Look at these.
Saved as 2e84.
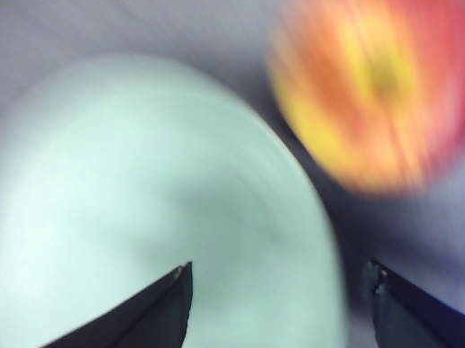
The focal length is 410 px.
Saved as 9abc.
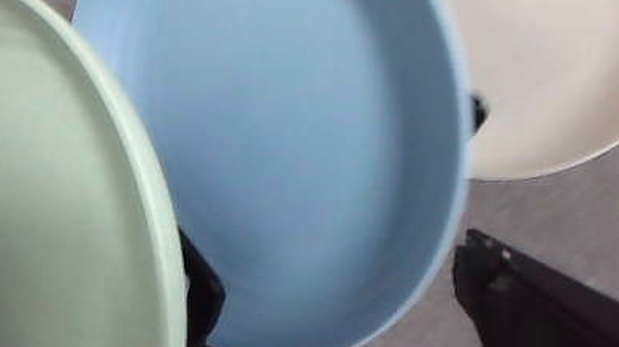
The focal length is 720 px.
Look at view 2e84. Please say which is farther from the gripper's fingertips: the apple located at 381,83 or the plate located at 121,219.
plate
